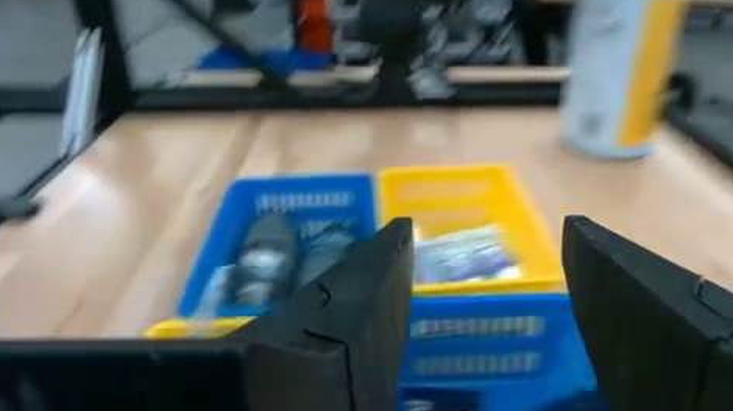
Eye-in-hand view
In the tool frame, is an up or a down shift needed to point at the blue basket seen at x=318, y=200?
Down.

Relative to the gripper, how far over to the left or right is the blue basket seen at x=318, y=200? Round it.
11 cm to the left.

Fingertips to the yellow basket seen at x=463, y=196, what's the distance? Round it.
33 cm.

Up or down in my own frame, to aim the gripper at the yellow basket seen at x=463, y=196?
Down.

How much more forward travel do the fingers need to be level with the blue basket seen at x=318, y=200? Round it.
28 cm.

